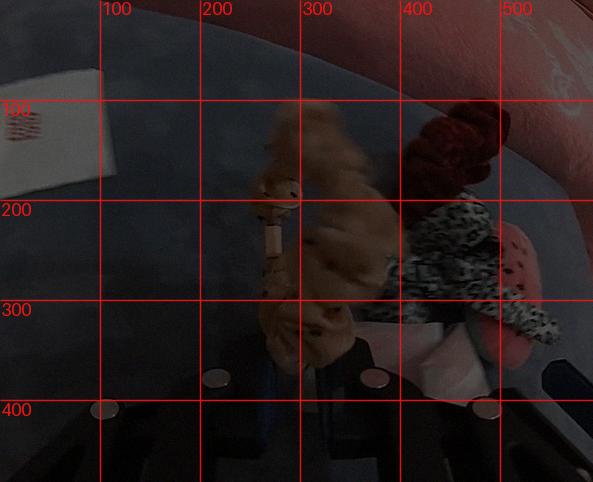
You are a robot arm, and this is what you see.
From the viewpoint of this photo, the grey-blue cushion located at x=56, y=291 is 11.4 cm away.
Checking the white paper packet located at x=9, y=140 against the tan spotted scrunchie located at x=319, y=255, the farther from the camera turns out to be the white paper packet.
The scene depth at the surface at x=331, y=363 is 8.7 cm.
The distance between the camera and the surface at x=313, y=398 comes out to 12.8 cm.
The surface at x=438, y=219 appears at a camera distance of 13.9 cm.
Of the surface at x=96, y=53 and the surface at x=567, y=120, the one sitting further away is the surface at x=567, y=120.
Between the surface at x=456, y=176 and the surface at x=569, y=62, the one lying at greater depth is the surface at x=569, y=62.
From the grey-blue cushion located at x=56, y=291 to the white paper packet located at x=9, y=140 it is 7.5 cm.
